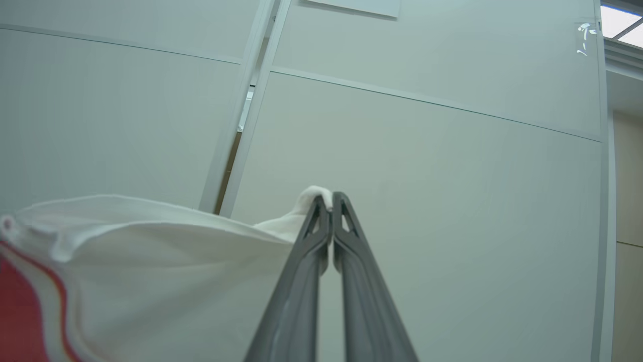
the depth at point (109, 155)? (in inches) 27.5 inches
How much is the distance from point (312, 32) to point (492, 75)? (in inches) 24.3 inches
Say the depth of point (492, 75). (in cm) 81.9 centimeters
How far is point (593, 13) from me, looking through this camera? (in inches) 33.6 inches
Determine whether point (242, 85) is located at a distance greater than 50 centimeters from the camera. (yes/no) yes
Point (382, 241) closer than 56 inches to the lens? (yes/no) yes
